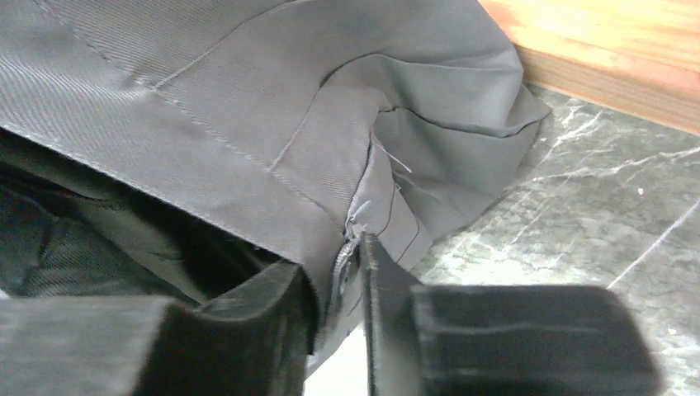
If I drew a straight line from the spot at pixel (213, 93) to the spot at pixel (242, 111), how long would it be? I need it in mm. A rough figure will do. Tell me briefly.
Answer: approx 12 mm
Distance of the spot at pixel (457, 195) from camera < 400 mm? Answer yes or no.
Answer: yes
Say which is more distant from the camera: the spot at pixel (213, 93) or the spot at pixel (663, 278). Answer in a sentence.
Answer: The more distant is the spot at pixel (663, 278).
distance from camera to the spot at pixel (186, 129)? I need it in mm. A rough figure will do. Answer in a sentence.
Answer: I'd estimate 122 mm.
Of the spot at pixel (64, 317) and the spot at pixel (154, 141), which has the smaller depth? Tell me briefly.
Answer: Should be the spot at pixel (64, 317).
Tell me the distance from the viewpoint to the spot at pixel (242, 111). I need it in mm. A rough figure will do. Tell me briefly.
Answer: Depth: 140 mm.
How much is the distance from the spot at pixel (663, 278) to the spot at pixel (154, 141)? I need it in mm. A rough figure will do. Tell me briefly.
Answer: About 351 mm apart.
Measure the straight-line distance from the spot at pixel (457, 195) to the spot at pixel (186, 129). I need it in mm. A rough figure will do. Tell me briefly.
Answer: About 233 mm apart.
